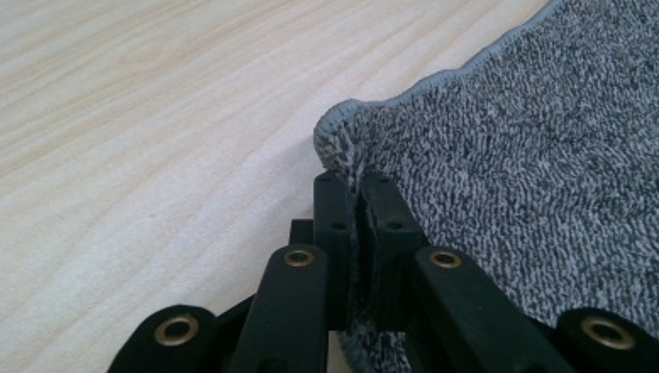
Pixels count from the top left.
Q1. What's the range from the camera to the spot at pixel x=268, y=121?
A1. 13.7 centimetres

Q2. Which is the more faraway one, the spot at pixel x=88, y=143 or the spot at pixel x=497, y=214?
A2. the spot at pixel x=88, y=143

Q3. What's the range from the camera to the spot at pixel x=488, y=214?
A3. 10.3 centimetres

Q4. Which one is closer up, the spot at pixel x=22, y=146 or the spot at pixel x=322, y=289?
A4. the spot at pixel x=322, y=289

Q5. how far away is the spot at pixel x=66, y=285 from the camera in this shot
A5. 10.8 centimetres

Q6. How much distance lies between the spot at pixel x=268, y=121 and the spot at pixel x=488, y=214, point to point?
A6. 8.2 centimetres

